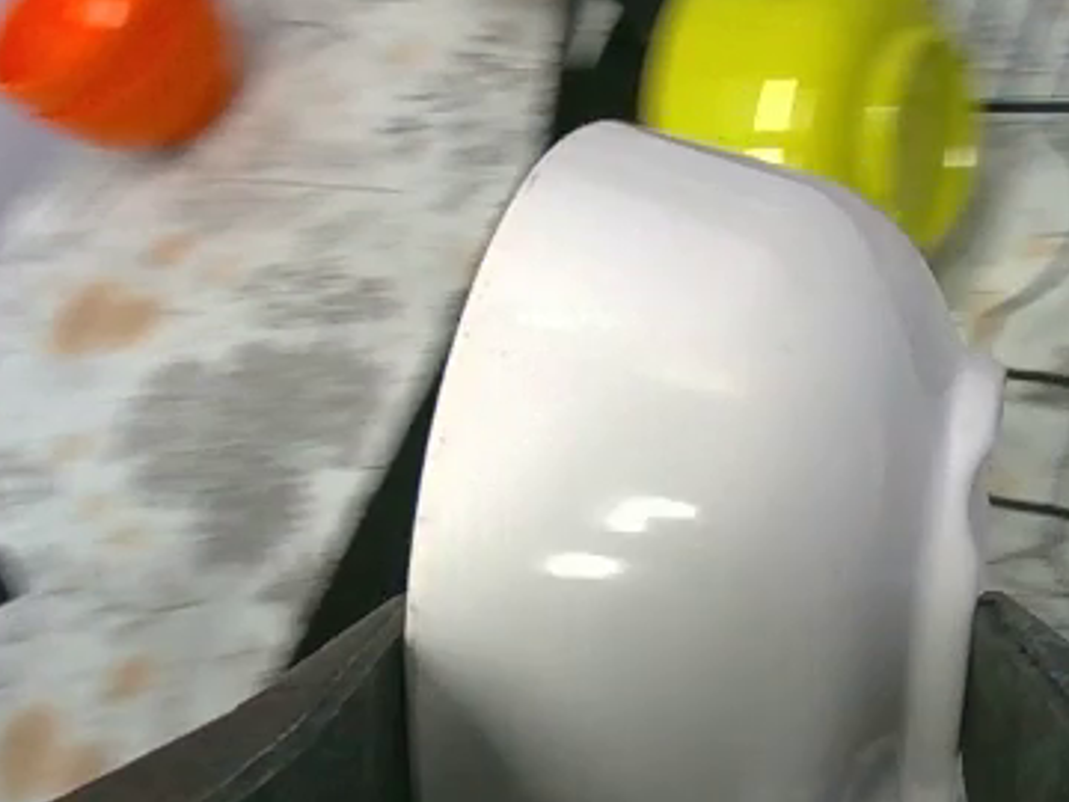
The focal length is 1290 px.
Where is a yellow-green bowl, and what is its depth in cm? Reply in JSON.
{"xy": [803, 69], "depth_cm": 31.4}
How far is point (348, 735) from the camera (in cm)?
10.7
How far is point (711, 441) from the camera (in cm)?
12.2
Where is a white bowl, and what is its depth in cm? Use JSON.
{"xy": [699, 509], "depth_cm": 12.1}
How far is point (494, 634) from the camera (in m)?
0.12
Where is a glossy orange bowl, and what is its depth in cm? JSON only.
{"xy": [105, 49], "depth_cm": 57.7}
